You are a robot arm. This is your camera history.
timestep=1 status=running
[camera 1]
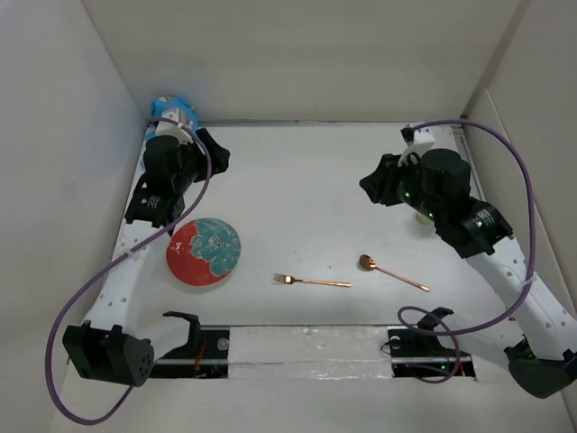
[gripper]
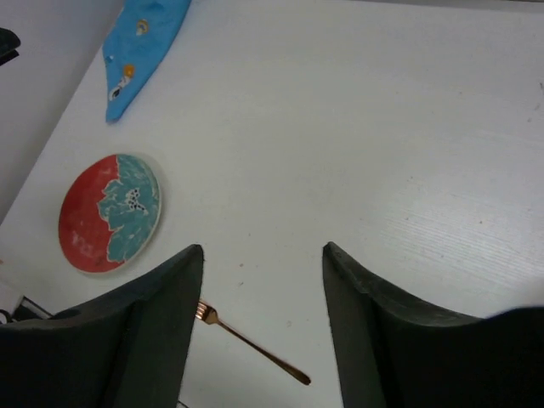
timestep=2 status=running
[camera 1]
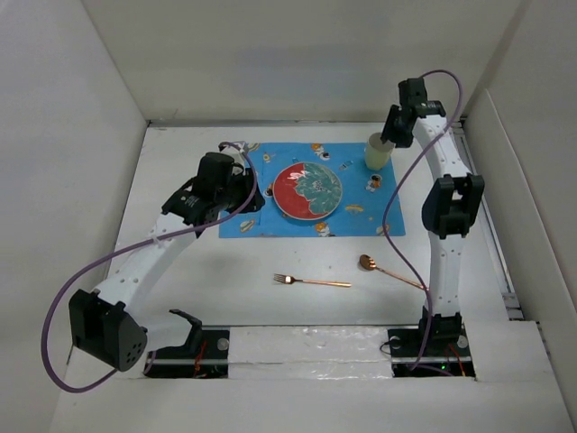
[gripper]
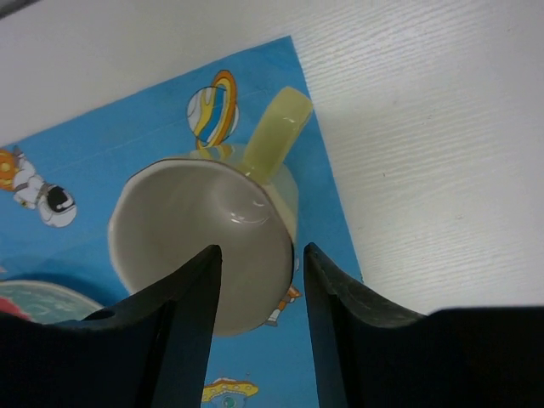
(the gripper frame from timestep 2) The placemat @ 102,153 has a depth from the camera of 25.9 cm.
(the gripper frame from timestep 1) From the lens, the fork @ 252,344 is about 45.7 cm away.
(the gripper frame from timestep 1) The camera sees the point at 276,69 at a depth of 58.0 cm.
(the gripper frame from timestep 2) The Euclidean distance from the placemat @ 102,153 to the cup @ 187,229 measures 12.7 cm.
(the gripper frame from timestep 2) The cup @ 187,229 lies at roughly 18.3 cm from the camera.
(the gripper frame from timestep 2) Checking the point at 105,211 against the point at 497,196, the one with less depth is the point at 497,196.
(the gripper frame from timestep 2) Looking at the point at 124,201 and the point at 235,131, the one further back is the point at 235,131.
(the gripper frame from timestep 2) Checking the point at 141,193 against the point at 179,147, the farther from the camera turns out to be the point at 179,147.
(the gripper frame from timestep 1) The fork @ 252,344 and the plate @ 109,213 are 34.1 cm apart.
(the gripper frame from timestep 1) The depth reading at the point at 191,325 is 12.8 cm.
